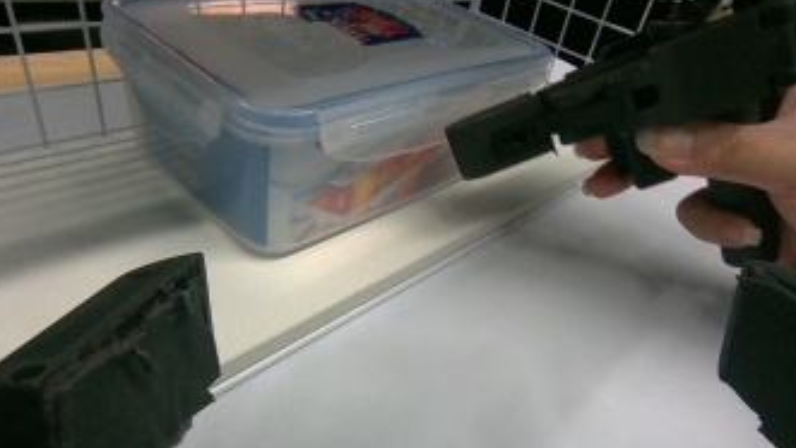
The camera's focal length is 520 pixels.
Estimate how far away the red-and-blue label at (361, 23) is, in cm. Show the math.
Real size ≈ 5.5 cm
Edges: (299, 6), (410, 38)
Size in pixels = √((410 - 299)² + (38 - 6)²) = 116 px
Distance = focal length × real size / size in pixels = 520 × 5.5 / 116 = 24.7 cm
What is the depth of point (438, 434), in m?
0.18
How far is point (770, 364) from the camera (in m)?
0.08
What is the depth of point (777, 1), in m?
0.17
